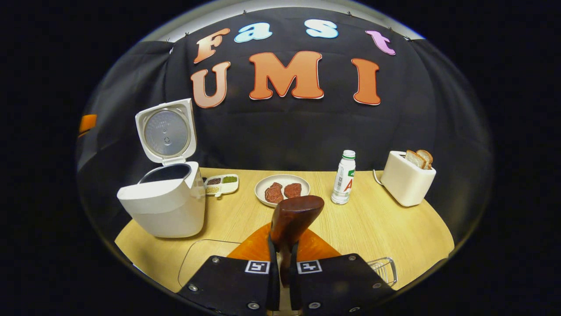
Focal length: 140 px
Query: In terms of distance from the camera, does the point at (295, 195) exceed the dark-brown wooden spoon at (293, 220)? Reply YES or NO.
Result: YES
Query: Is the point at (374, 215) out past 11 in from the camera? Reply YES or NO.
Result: YES
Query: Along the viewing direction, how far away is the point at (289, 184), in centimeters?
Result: 54.9
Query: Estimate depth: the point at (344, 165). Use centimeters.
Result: 38.2
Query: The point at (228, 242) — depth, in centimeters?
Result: 29.2
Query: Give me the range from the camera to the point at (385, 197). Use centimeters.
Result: 40.8
